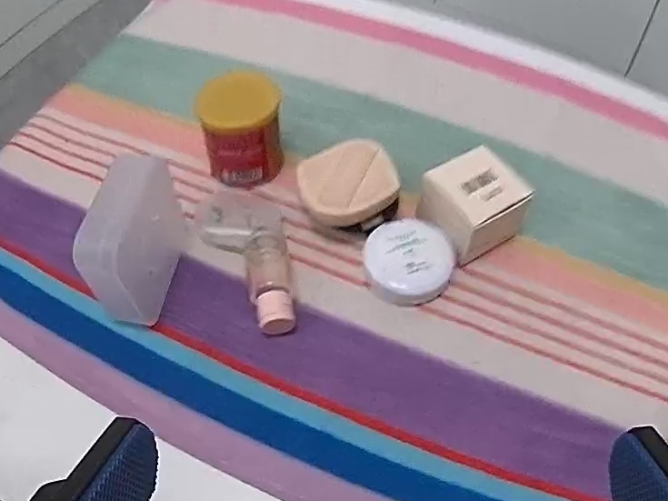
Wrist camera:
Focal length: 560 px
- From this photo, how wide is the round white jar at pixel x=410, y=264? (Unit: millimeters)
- 57 mm
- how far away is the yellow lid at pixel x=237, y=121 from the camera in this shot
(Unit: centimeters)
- 33.5 cm
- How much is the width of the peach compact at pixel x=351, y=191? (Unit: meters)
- 0.065 m
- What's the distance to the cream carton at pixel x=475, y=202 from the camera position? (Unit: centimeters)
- 33.3 cm
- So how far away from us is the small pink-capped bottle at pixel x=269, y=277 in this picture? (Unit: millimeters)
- 322 mm
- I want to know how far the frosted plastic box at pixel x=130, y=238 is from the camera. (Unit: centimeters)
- 27.1 cm
